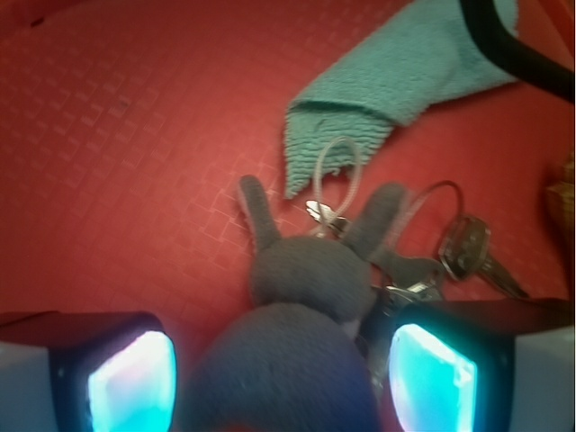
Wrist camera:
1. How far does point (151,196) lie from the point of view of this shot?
Roughly 11.3cm.
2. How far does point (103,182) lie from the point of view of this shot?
Roughly 11.2cm.
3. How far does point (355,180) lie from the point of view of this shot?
Roughly 11.0cm.
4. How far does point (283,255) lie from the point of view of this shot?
Roughly 8.9cm.
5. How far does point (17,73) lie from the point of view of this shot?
Roughly 11.4cm.
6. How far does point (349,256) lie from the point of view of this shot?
Roughly 8.8cm.
